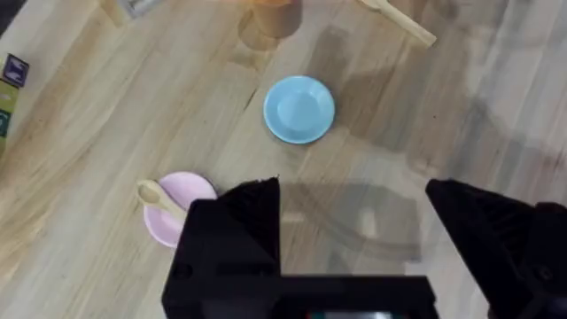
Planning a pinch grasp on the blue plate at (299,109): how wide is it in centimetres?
Just about 7.8 cm.
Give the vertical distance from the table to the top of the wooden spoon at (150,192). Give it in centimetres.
It reaches 1.9 cm.
